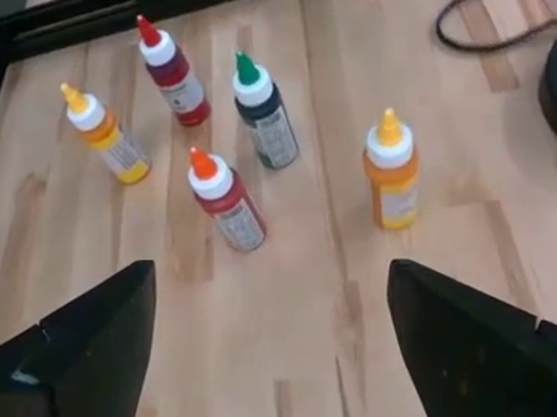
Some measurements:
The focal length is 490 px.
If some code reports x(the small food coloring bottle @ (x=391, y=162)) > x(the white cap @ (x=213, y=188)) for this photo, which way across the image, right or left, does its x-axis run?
Right.
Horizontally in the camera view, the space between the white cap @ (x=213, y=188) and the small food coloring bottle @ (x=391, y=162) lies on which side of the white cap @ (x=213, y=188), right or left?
Right.
